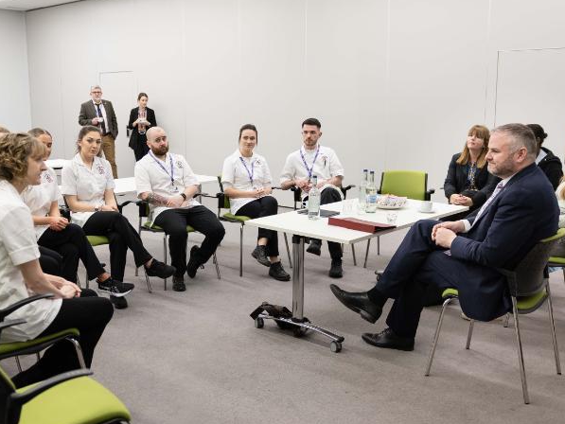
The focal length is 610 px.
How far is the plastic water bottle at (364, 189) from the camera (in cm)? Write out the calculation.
Opposite edges: (365, 168), (362, 210)
Physical span ≈ 31.5 cm
Span in pixels = √((365 − 362)² + (210 − 168)²) = 42 px
Depth = focal length × physical span / span in pixels = 610 × 31.5 / 42 = 457.5 cm
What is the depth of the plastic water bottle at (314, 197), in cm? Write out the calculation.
Opposite edges: (314, 176), (312, 219)
Physical span ≈ 28.8 cm
Span in pixels = √((314 − 312)² + (219 − 176)²) = 43 px
Depth = focal length × physical span / span in pixels = 610 × 28.8 / 43 = 408.6 cm
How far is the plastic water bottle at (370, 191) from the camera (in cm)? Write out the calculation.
Opposite edges: (371, 169), (370, 212)
Physical span ≈ 30.3 cm
Span in pixels = √((371 − 370)² + (212 − 169)²) = 43 px
Depth = focal length × physical span / span in pixels = 610 × 30.3 / 43 = 429.8 cm
